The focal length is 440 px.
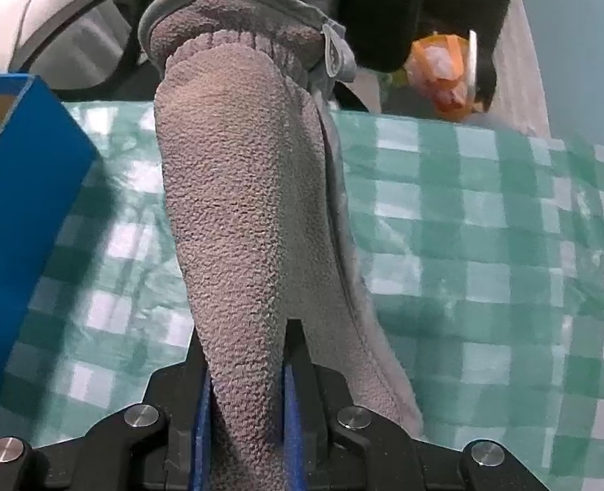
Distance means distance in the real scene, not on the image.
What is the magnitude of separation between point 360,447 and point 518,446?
0.819ft

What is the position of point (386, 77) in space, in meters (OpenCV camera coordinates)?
(0.184, -0.348, 0.865)

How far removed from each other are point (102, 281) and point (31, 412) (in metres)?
0.123

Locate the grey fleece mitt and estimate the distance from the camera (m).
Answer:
[244,204], 0.113 m

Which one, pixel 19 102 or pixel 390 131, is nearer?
pixel 19 102

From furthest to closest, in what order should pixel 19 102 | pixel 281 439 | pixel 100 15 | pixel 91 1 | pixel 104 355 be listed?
pixel 100 15 > pixel 91 1 > pixel 104 355 > pixel 19 102 > pixel 281 439

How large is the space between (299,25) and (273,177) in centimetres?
5.3

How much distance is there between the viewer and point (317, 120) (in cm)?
13.3

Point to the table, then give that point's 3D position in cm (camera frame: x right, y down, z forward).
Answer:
[516,263], at (16.1, 1.5, 30.1)

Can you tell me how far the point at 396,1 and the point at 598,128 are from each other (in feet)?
1.103

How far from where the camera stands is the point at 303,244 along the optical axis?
0.124 meters

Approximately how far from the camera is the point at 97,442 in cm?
6.6

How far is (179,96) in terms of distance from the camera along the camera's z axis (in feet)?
0.381

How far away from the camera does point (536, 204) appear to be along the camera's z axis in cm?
31.7

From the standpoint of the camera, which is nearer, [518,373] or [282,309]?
[282,309]

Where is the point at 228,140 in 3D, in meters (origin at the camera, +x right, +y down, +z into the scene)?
(-0.019, -0.028, 0.114)

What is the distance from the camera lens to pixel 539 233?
308 millimetres

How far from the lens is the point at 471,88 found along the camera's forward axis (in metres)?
0.767

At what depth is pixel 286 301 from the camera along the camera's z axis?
11.4 cm
